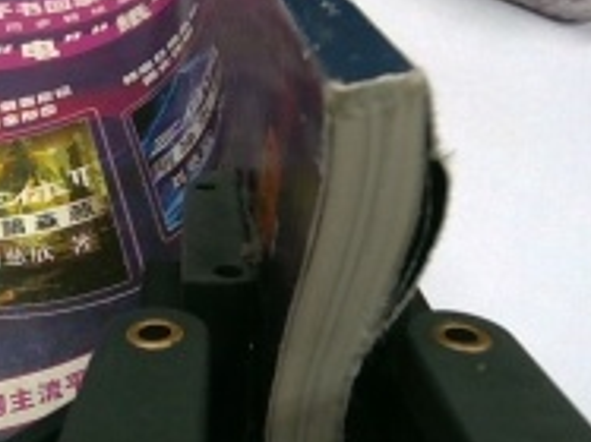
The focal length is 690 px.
Pick the nearer of the point at (333, 295) and the point at (172, 140).
1: the point at (333, 295)
2: the point at (172, 140)
1: the point at (333, 295)
How much farther from the viewer is the point at (579, 42) than the book located at (4, 175)?
1: 17 centimetres
2: 24 centimetres
3: 11 centimetres
4: 35 centimetres
3: 11 centimetres
From where this photo was taken, how far away is the point at (248, 361)?
1: 51 centimetres
2: 8 centimetres
3: 15 centimetres
4: 28 centimetres
2: 8 centimetres
In this picture, how far from the camera is the point at (295, 421)?
1: 35 centimetres
2: 16 centimetres
3: 7 centimetres
4: 76 centimetres
3: 7 centimetres
I'd like the distance from the camera to the point at (317, 121).
1: 6 centimetres
2: 13 centimetres
1: 6 centimetres
Say the depth of the point at (241, 408).
1: 5 centimetres
2: 8 centimetres
3: 13 centimetres
4: 20 centimetres
2: 8 centimetres
